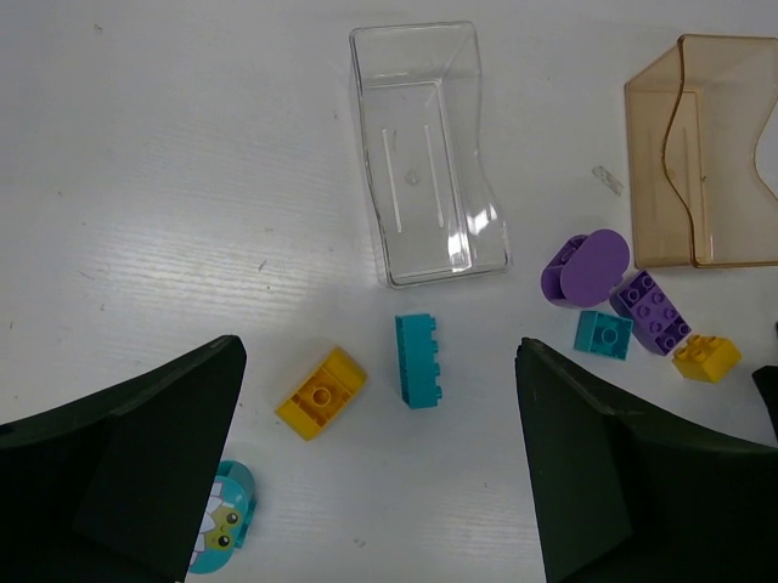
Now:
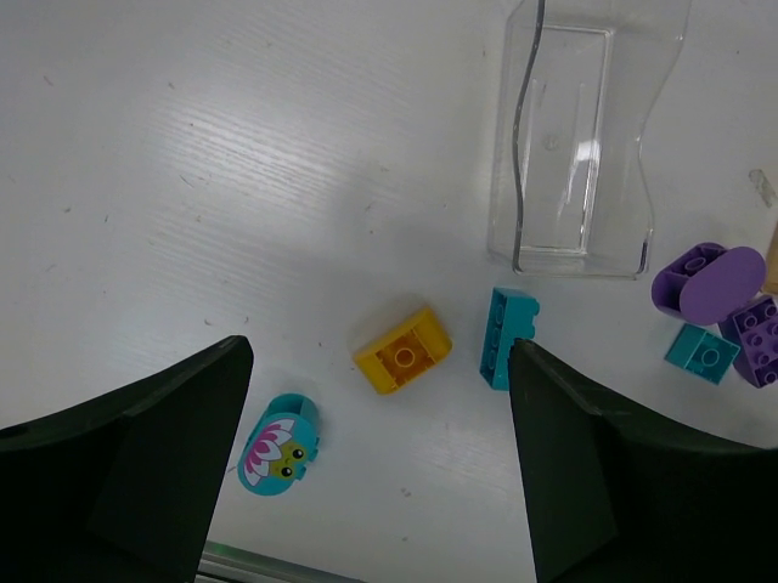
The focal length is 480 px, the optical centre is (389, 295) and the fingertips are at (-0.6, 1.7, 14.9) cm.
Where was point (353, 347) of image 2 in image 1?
[273, 401]
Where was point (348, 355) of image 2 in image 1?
[269, 409]
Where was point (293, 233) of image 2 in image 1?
[194, 303]
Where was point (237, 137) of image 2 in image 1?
[130, 227]
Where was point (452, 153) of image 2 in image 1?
[327, 203]
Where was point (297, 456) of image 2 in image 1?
[231, 520]
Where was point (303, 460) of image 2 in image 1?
[238, 525]
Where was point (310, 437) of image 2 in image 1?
[241, 498]
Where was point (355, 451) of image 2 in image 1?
[295, 506]
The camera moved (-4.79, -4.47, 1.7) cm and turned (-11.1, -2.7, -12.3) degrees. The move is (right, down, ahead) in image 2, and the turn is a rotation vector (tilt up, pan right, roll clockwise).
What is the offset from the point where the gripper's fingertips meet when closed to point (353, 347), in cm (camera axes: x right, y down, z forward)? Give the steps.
Match in image 1: (273, 401)
Lens distortion: small
Without the rotation = (273, 401) rotated by (11.1, 2.7, 12.3) degrees = (289, 283)
Disparity in x = 289 - 353 = -64 px
Pixels from centre = 289 - 389 = -100 px
Depth = (focal length * move right - pixels from centre * move ahead) / disparity = (480 * (-4.79) - (-100) * 1.7) / (-64) = (-2299.2 - (-170)) / (-64) = -2129.2 / (-64) = 33.3 cm
Right of the camera = (x - centre x) * depth / focal length = (353 - 389) * 33.3 / 480 = -2.5 cm
Down from the camera = (y - centre y) * depth / focal length = (347 - 295) * 33.3 / 480 = 3.6 cm
Offset = (right, down, depth) - fingertips = (-2.5, 3.6, 33.3) - (-0.6, 1.7, 14.9) = (-1.9, 1.9, 18.4) cm
Between the fingers? no
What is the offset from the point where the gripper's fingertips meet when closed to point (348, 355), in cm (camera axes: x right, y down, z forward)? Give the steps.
Match in image 1: (269, 409)
Lens distortion: small
Without the rotation = (269, 409) rotated by (11.1, 2.7, 12.3) degrees = (284, 289)
Disparity in y = 289 - 355 = -66 px
Pixels from centre = 289 - 295 = -6 px
Depth = (focal length * move down - pixels from centre * move ahead) / disparity = (480 * (-4.47) - (-6) * 1.7) / (-66) = (-2145.6 - (-10.2)) / (-66) = -2135.4 / (-66) = 32.4 cm
Right of the camera = (x - centre x) * depth / focal length = (348 - 389) * 32.4 / 480 = -2.8 cm
Down from the camera = (y - centre y) * depth / focal length = (355 - 295) * 32.4 / 480 = 4.0 cm
Offset = (right, down, depth) - fingertips = (-2.8, 4.0, 32.4) - (-0.6, 1.7, 14.9) = (-2.2, 2.3, 17.5) cm
Between the fingers? no
